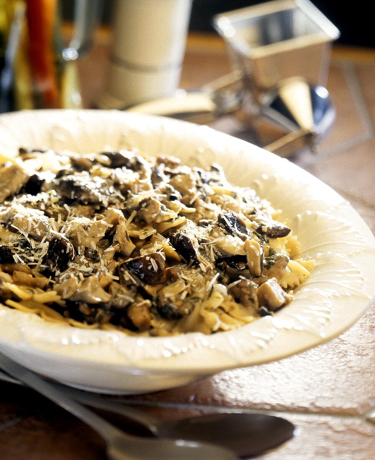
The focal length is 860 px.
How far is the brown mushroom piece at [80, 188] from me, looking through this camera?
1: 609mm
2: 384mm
1: 609mm
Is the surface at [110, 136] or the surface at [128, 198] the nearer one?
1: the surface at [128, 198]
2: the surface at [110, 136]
1: the surface at [128, 198]
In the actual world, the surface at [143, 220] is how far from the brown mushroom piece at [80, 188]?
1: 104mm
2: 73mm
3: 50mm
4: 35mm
3: 50mm
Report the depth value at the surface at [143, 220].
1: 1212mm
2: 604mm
2: 604mm
